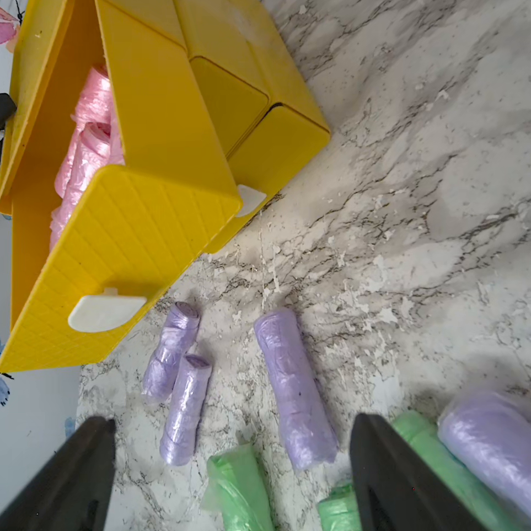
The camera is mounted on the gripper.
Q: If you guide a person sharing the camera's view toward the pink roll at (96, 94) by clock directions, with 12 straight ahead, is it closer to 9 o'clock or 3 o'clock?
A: 9 o'clock.
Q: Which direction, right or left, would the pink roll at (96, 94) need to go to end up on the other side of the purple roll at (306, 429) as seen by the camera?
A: Right.
